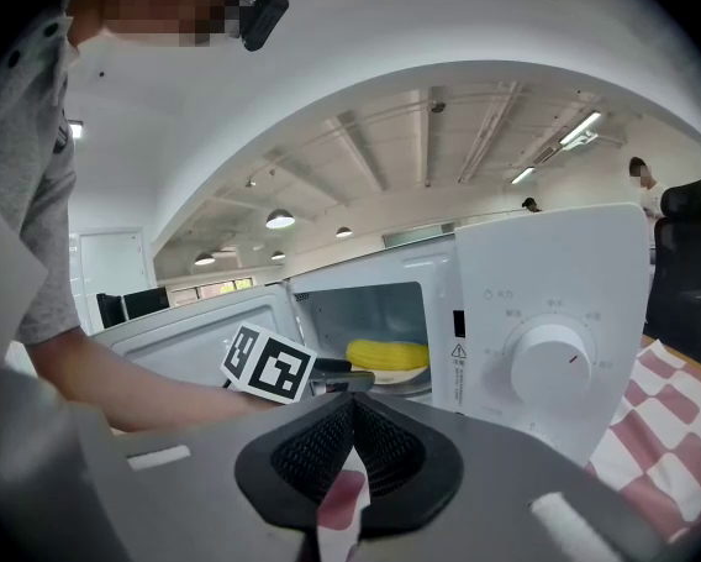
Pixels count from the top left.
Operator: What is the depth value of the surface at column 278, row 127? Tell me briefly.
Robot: 3.6 ft or so.
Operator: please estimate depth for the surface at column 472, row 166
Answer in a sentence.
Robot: It's 11.8 ft away.
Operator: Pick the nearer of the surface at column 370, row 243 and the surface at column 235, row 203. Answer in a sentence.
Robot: The closer one is the surface at column 235, row 203.
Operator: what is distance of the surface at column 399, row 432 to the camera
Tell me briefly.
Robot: Maybe 0.2 ft.
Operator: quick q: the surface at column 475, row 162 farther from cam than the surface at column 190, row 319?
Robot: Yes
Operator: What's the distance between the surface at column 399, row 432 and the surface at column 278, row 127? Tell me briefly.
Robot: About 5.4 ft, straight-line.
